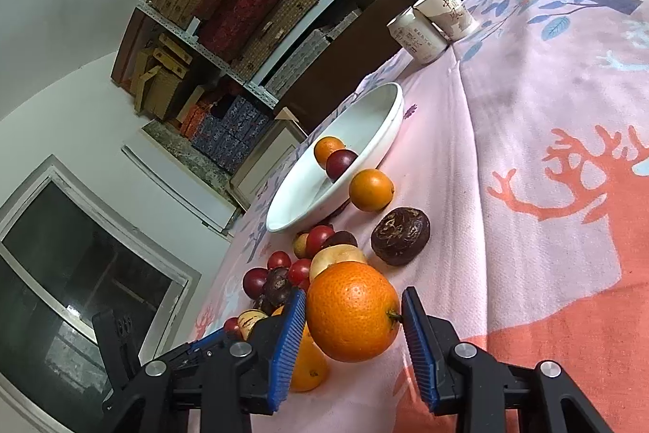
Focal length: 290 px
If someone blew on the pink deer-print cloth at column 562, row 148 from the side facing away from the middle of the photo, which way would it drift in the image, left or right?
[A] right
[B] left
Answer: [B]
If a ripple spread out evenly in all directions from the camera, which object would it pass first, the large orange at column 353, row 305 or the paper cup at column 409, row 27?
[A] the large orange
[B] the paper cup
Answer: [A]
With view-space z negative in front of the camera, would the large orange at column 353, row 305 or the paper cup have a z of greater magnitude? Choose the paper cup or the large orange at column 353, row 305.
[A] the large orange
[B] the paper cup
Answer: [B]
